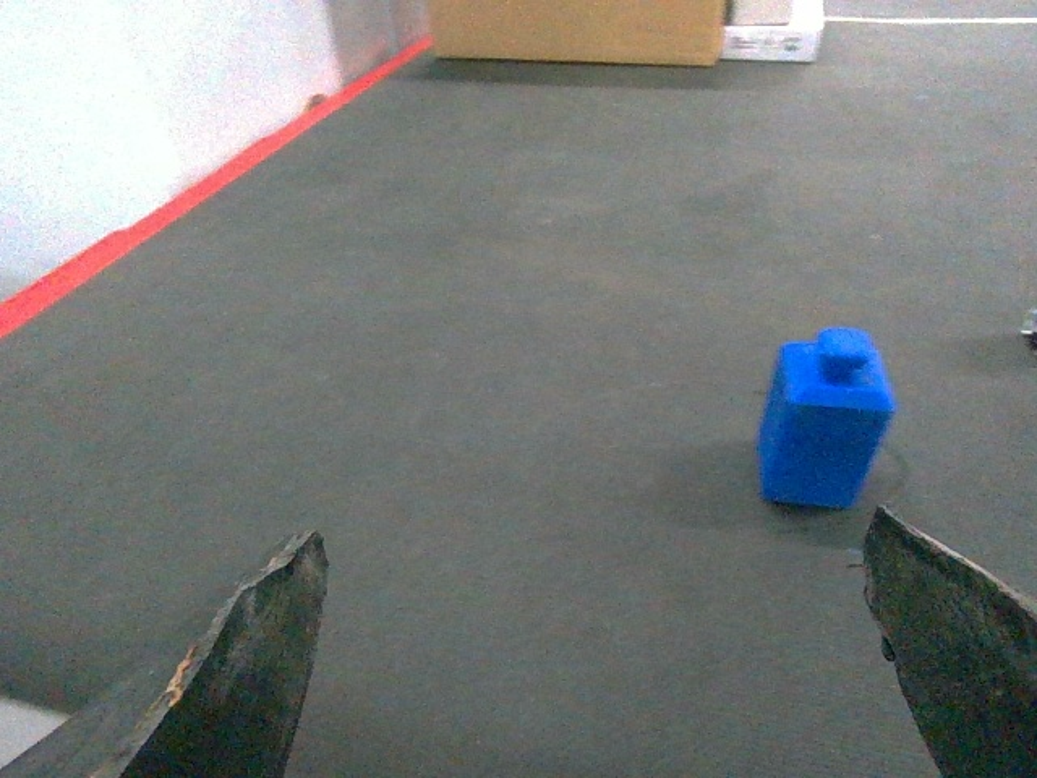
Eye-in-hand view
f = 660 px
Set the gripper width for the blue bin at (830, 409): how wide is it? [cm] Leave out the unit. 5.5
